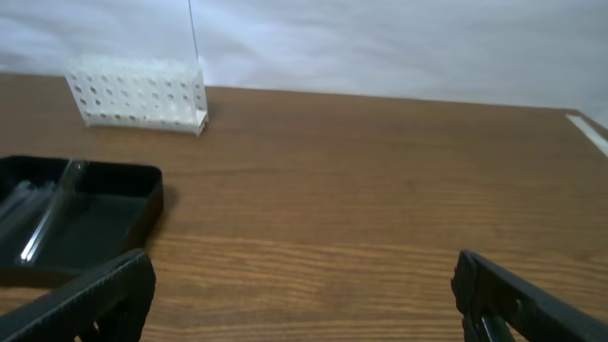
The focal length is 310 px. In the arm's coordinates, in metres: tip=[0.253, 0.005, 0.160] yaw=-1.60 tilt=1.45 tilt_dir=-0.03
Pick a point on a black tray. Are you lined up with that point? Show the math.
Black tray: pixel (104, 224)
Going straight down, the gripper lands: below the picture
Gap right in the picture ≈ -0.201 m
Gap up in the picture ≈ 0.165 m
Picture right, in the arm's axes = (cos(yaw), sin(yaw)) = (cos(-1.60), sin(-1.60)) = (-0.029, -1.000)
Picture up, in the arm's axes = (-sin(yaw), cos(yaw)) = (1.000, -0.029)
Move = gap right × picture right + gap up × picture up = -0.201 × (-0.029, -1.000) + 0.165 × (1.000, -0.029) = (0.171, 0.196) m
Target = tip + move = (0.253, 0.005) + (0.171, 0.196) = (0.424, 0.201) m
Length of the move = √(0.171² + 0.196²) = 0.260 m
Lined up (within 0.02 m)? 0.260 ≥ 0.02, so no
